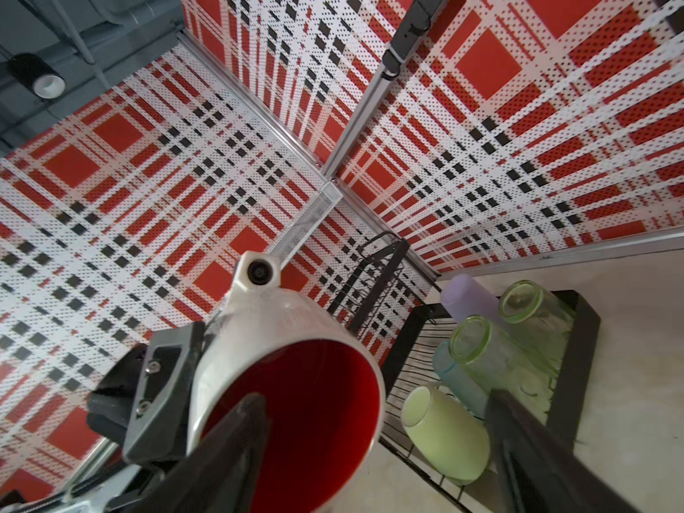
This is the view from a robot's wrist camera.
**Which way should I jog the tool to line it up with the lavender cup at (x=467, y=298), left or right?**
Right

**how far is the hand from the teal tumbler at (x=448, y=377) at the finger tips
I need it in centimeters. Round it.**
36 centimeters

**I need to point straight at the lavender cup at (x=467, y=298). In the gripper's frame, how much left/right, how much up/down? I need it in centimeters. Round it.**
Right: 14 centimeters, down: 17 centimeters

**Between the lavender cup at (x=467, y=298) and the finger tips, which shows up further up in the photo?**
The lavender cup at (x=467, y=298)

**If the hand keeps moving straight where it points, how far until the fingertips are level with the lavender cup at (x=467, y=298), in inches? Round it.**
12 inches

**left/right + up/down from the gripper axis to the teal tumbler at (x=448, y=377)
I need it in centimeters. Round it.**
Right: 11 centimeters, down: 25 centimeters

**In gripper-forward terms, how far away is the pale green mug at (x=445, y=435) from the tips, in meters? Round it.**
0.17 meters

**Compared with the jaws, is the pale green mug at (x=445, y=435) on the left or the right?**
Right

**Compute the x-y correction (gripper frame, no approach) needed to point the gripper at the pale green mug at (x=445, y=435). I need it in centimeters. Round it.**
Right: 9 centimeters, down: 27 centimeters

